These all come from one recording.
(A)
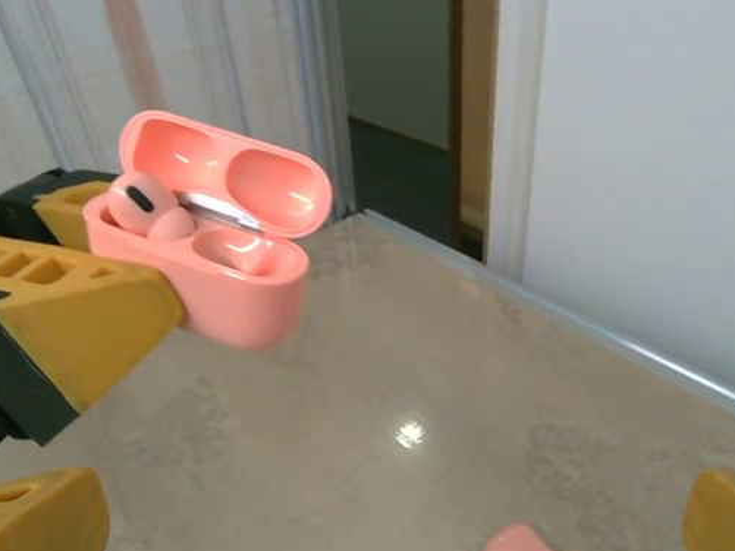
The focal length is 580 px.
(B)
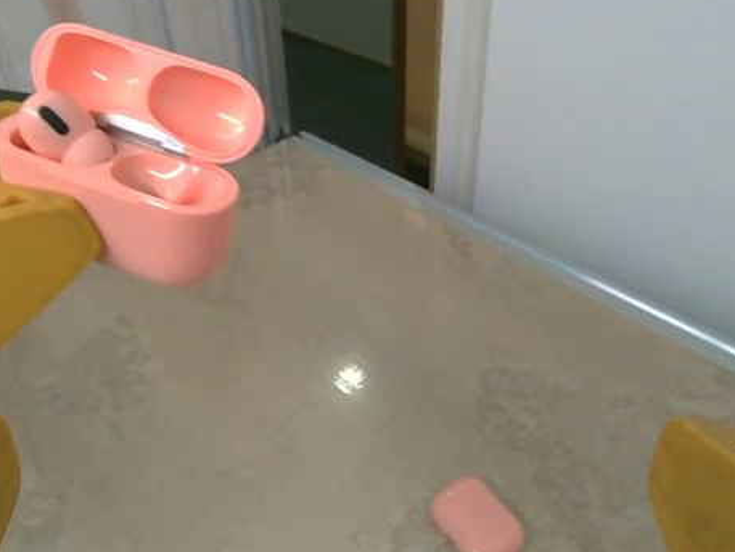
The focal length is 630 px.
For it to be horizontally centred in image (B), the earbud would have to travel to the right.
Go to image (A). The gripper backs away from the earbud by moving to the right.
